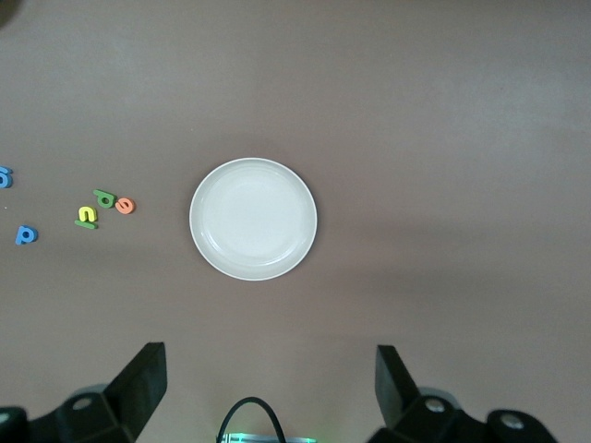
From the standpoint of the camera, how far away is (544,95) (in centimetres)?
54.9

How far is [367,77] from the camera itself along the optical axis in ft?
1.760

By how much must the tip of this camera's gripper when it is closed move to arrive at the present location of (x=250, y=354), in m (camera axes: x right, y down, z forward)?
(-0.074, 0.179, 0.480)

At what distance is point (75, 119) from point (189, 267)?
28.7 centimetres

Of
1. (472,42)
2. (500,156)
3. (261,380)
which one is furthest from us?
(261,380)

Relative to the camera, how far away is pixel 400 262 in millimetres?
608

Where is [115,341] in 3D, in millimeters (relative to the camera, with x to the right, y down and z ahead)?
(-324, 212, 631)

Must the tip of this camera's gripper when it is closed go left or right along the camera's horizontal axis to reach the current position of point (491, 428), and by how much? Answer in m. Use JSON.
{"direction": "right", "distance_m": 0.063}

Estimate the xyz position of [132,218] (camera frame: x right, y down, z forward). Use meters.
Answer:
(-0.269, -0.008, 0.579)

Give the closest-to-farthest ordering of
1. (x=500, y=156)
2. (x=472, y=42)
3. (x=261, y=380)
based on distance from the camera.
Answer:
(x=472, y=42)
(x=500, y=156)
(x=261, y=380)

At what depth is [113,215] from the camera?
0.576 meters

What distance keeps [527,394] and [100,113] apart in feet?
2.958

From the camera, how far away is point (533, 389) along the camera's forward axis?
674 millimetres

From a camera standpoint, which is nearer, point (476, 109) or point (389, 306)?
point (476, 109)

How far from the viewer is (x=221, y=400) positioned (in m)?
0.665

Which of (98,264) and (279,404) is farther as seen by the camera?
(279,404)

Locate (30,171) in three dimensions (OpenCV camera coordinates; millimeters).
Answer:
(-421, -81, 556)

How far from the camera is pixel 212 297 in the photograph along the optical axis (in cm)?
61.5

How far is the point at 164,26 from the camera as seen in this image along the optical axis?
512 millimetres

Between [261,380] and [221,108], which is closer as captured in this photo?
[221,108]

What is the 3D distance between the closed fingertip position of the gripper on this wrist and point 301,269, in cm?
44.3

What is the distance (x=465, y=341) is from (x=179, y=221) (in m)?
0.548

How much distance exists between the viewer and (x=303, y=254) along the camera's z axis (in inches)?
22.77

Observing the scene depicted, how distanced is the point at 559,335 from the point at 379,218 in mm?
410

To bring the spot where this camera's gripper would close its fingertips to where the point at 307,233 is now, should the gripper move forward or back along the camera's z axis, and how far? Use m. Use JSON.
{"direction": "forward", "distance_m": 0.411}

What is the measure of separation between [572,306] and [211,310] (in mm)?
644

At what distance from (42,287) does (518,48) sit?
854mm
